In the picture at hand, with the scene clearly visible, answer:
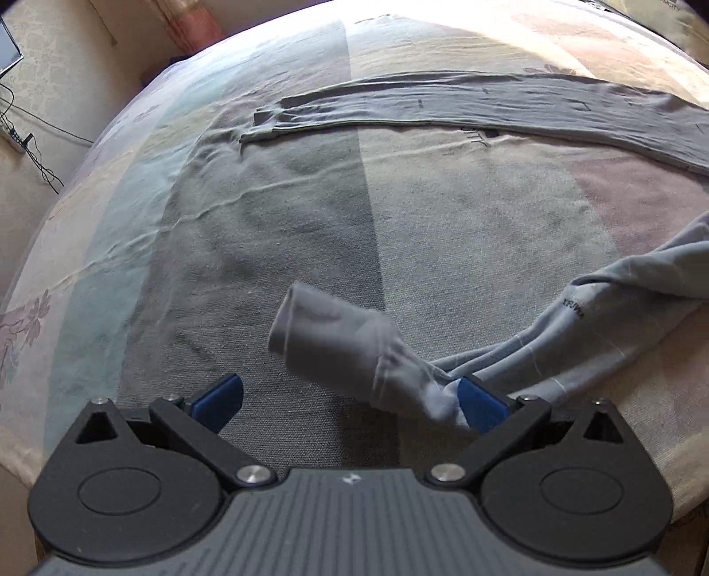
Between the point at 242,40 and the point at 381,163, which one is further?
the point at 242,40

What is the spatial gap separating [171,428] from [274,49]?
803 mm

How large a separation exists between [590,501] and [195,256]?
0.313 m

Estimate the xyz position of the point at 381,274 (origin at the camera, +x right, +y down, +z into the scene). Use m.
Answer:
(0.020, -0.016, 0.216)

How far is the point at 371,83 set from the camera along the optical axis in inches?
13.49

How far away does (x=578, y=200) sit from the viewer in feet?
0.665

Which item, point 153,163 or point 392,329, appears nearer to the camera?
point 392,329

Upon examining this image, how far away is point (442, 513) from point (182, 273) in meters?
0.289

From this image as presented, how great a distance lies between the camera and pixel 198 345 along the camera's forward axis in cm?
23.0

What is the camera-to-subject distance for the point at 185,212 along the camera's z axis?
320 mm

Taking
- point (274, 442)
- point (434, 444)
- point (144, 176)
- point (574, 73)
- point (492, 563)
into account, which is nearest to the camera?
point (492, 563)

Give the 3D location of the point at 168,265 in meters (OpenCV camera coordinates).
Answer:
(-0.178, -0.033, 0.287)

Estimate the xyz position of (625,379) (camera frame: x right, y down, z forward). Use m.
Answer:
(0.158, 0.046, 0.136)

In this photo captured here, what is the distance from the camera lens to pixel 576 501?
4.3cm

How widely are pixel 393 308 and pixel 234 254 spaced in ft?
0.466

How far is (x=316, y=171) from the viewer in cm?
28.5

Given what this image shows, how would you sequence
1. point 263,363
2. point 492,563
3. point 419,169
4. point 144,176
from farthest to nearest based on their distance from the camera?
point 144,176
point 419,169
point 263,363
point 492,563

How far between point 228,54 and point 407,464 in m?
1.080

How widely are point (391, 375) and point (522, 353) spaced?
2.96 inches

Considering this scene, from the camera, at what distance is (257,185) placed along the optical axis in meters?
0.299

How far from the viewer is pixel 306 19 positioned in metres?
0.747

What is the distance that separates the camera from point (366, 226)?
237mm
